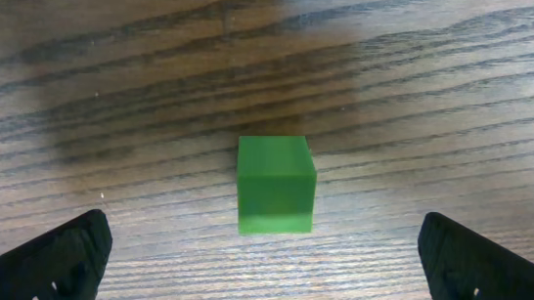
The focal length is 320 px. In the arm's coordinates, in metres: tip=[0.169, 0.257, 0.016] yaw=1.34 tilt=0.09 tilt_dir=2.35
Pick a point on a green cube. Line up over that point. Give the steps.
Green cube: pixel (276, 186)
Spot straight below the gripper: (264, 208)
Offset right in the picture ≈ 0.003 m
Offset up in the picture ≈ 0.008 m
Picture right, in the arm's axes = (cos(yaw), sin(yaw)) = (cos(1.34), sin(1.34)) = (0.229, 0.973)
Picture up, in the arm's axes = (-sin(yaw), cos(yaw)) = (-0.973, 0.229)
Move = offset right · picture right + offset up · picture up = 0.003 · (0.229, 0.973) + 0.008 · (-0.973, 0.229) = (-0.007, 0.005) m
Target = tip + move = (0.169, 0.257) + (-0.007, 0.005) = (0.162, 0.262) m
Distance to move = √((-0.007)² + 0.005²) = 0.009 m
Lined up before moving (within 0.02 m)? 0.009 < 0.02, so yes
